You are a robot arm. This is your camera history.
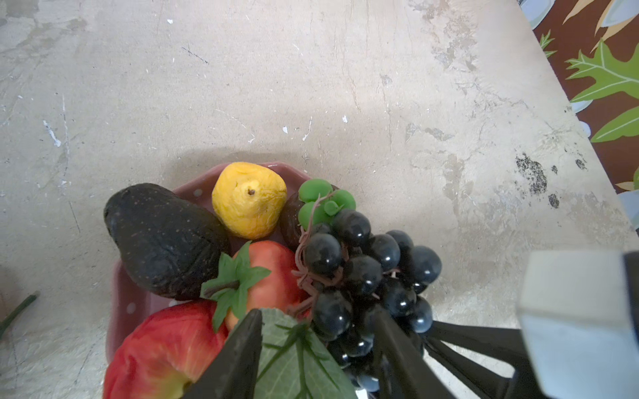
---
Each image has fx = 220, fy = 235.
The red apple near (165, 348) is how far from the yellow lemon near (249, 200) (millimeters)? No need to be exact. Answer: Just about 82 millimeters.
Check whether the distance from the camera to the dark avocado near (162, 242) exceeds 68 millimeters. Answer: Yes.
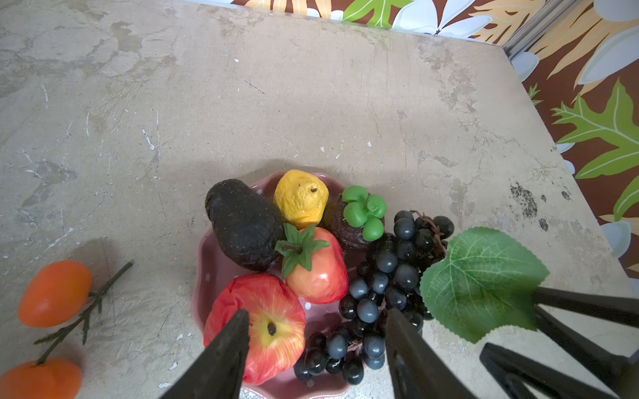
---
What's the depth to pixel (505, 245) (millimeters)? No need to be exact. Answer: Estimated at 150 millimeters.
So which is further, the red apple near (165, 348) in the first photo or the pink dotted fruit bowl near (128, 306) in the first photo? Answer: The more distant is the pink dotted fruit bowl.
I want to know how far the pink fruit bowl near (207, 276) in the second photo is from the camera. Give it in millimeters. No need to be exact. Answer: About 197 millimeters.
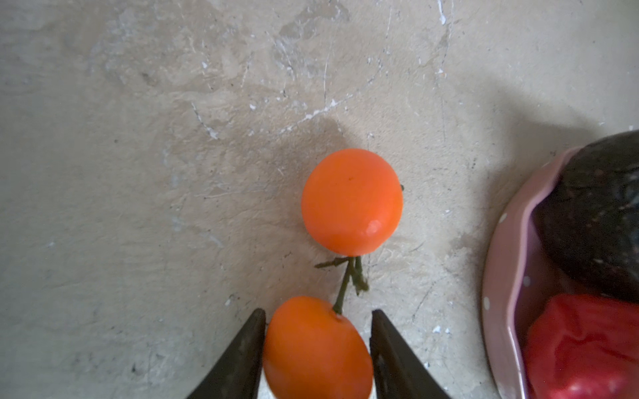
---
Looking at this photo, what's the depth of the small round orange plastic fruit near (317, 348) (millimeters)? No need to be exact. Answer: Roughly 73 millimeters from the viewpoint.
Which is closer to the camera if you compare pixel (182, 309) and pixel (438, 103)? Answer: Pixel (182, 309) sits closer.
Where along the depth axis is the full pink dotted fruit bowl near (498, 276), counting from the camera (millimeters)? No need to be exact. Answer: About 121 millimeters.
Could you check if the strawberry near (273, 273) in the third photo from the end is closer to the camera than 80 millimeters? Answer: No.
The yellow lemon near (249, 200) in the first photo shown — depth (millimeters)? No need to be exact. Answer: About 146 millimeters from the camera.
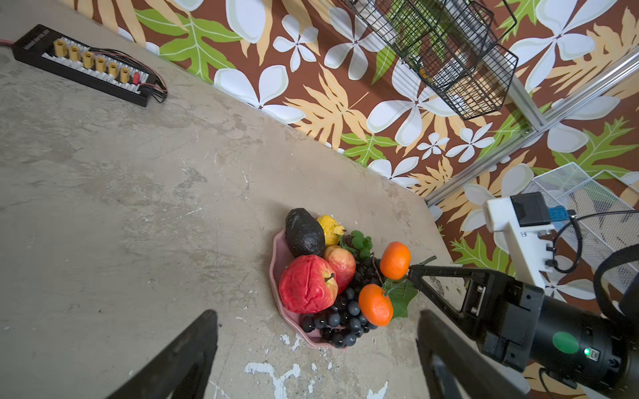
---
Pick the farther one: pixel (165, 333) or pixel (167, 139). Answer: Pixel (167, 139).
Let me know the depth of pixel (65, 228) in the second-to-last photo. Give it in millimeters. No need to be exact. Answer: Approximately 90 millimeters.
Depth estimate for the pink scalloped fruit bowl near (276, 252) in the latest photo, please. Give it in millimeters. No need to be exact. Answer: Approximately 336 millimeters.
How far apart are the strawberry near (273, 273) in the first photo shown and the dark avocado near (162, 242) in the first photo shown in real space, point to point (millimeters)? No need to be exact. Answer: Just about 66 millimeters.
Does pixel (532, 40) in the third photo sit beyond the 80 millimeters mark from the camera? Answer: Yes.
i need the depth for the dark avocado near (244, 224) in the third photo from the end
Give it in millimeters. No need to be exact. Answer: Close to 174 millimeters.
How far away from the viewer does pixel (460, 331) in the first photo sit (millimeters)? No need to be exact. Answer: The depth is 133 millimeters.
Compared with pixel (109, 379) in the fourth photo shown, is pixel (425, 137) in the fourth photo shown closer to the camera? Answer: No.
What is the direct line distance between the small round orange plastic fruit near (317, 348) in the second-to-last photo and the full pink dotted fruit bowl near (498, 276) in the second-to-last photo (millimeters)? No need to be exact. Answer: Looks like 109 millimeters.
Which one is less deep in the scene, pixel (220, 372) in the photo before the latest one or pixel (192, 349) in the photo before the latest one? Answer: Looks like pixel (220, 372) in the photo before the latest one.
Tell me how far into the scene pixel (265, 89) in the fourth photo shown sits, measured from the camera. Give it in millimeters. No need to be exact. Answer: Close to 550 millimeters.
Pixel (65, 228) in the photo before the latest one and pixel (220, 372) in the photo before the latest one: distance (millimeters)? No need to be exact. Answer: Best guess: 86 millimeters.
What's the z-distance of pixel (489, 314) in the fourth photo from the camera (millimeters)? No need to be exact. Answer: I'd estimate 209 millimeters.
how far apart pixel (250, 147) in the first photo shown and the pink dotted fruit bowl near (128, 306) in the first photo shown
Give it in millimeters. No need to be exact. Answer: Best guess: 151 millimeters.
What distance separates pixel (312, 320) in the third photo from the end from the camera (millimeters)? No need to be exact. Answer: It's roughly 220 millimeters from the lens.
